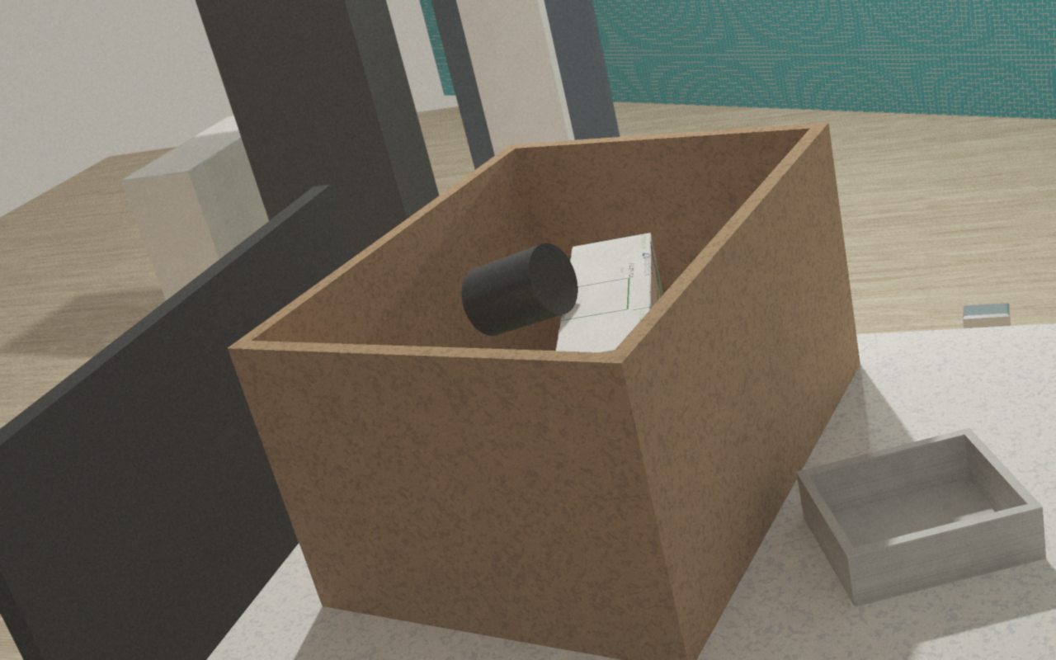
the tray near (916, 504) depth (from camera) ... 0.863 m
range the tray near (916, 504) to the cylinder near (520, 289) ... 0.317 m
point (296, 421) depth from viewpoint ... 0.835 m
the cylinder near (520, 289) depth from viewpoint ... 0.867 m
point (347, 8) distance to camera ... 2.890 m
proximity winner point (4, 417) vs point (781, 429) ... point (781, 429)
